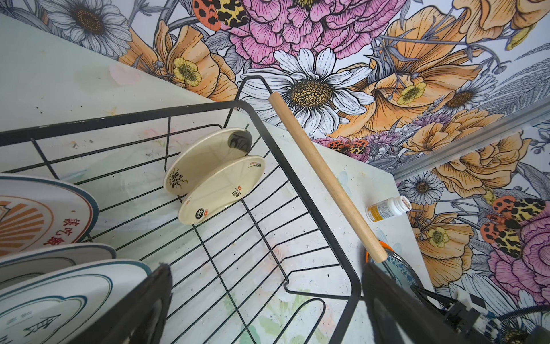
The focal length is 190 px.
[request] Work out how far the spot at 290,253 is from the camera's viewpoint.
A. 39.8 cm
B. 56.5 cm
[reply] A
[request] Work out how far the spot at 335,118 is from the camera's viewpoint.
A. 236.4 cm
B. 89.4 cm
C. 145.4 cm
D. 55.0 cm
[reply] D
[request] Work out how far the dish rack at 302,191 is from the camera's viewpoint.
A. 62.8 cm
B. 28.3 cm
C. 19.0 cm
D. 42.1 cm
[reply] B
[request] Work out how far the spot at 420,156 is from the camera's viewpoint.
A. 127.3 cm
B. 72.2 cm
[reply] B
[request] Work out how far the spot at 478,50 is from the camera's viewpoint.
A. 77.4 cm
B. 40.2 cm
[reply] B
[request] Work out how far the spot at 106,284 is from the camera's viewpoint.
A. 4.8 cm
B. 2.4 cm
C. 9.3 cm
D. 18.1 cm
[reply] D
